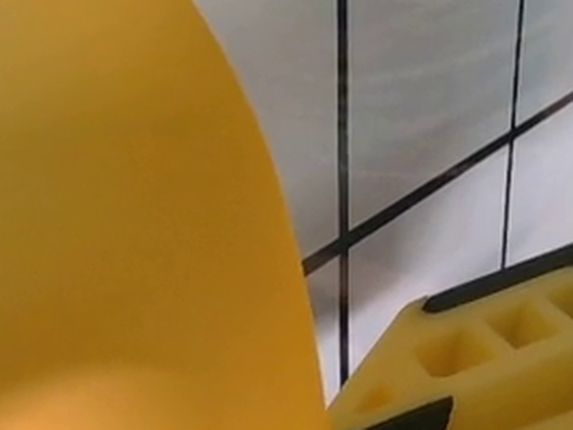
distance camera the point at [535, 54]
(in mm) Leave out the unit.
262
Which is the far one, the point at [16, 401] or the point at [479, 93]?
point at [479, 93]
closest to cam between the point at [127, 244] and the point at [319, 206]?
point at [127, 244]
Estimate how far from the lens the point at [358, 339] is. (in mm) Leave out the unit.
195
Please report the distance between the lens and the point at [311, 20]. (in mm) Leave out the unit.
155
